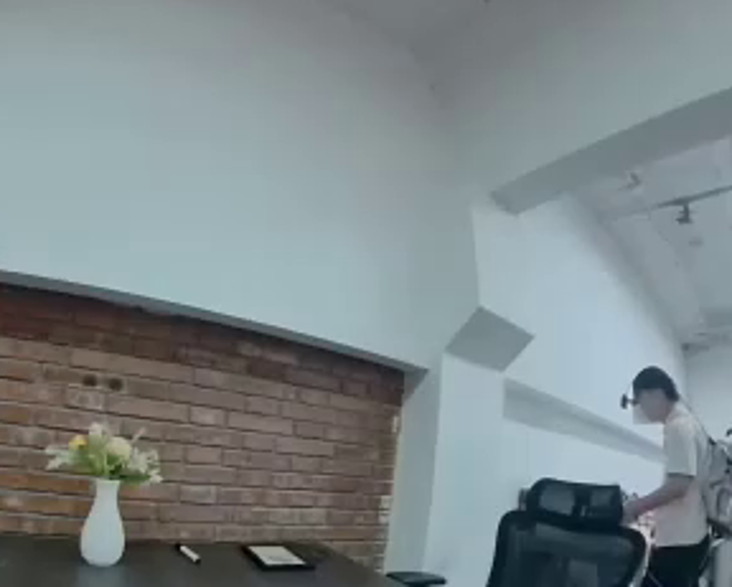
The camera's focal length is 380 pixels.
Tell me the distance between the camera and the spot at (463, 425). The camera's distance to the spot at (463, 425) comes out to 1457 mm.
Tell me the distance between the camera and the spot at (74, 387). The camera's distance to the spot at (74, 387) comes out to 803 mm.
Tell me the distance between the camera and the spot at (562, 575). The camera's distance to the spot at (562, 575) comes out to 1066 mm.
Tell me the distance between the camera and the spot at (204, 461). The camera's distance to the spot at (204, 461) comes out to 969 mm.
